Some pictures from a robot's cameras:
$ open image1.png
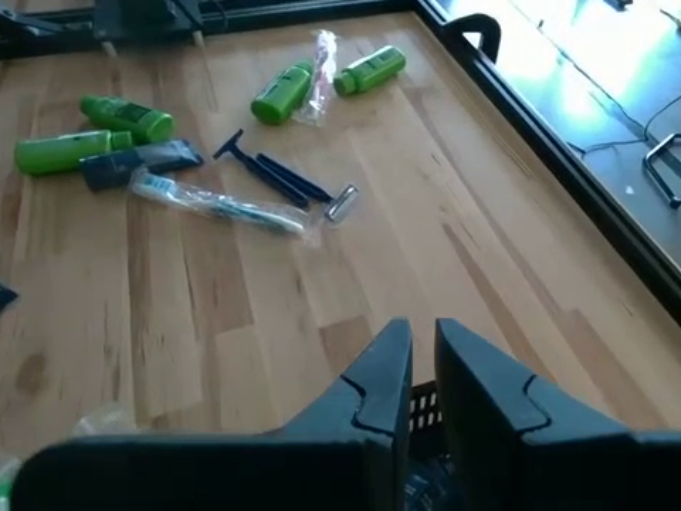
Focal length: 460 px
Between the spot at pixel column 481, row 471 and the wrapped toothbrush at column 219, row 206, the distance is 379 mm.
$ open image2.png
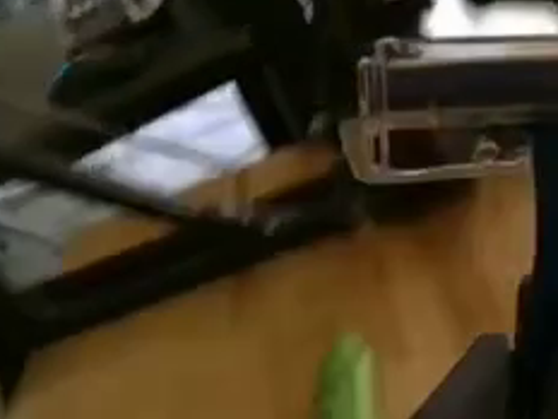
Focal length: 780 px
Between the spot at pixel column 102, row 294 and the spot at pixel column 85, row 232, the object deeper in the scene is the spot at pixel column 85, row 232.
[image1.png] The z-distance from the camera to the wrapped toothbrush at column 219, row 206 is 418 mm.
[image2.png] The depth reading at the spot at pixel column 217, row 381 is 597 mm.
